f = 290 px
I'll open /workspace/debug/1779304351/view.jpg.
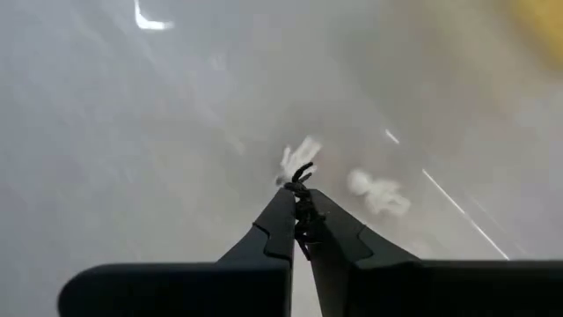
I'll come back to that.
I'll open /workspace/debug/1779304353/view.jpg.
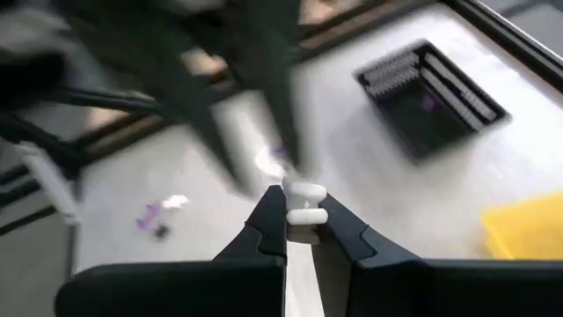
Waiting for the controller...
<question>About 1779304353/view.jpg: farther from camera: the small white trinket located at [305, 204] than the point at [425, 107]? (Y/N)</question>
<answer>N</answer>
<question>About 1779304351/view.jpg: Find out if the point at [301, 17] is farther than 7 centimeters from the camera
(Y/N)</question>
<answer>Y</answer>
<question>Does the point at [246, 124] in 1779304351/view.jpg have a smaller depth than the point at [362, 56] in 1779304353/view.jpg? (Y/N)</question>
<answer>Y</answer>
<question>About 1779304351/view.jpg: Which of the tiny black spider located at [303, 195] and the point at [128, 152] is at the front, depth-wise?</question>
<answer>tiny black spider located at [303, 195]</answer>
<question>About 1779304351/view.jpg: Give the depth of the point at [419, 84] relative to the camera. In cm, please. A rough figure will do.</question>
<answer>16</answer>
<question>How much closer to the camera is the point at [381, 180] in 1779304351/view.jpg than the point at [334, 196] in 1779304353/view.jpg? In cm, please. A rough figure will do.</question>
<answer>21</answer>
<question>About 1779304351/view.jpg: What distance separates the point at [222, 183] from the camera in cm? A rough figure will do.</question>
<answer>18</answer>
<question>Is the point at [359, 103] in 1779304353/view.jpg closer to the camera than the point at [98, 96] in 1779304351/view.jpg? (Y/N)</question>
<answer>N</answer>
